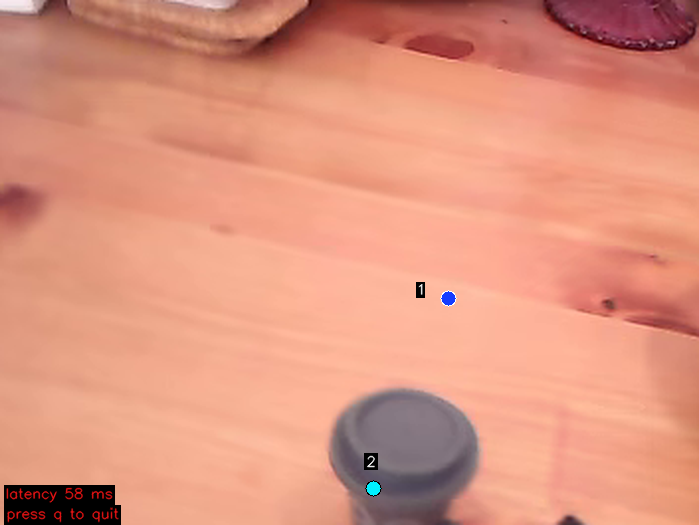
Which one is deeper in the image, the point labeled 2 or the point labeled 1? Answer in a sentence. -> Comparing how far the point labeled 1 and the point labeled 2 are from the camera, the farther is the point labeled 1.
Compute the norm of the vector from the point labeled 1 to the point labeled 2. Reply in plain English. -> Straight-line distance, the point labeled 1 to the point labeled 2: 129 millimeters.
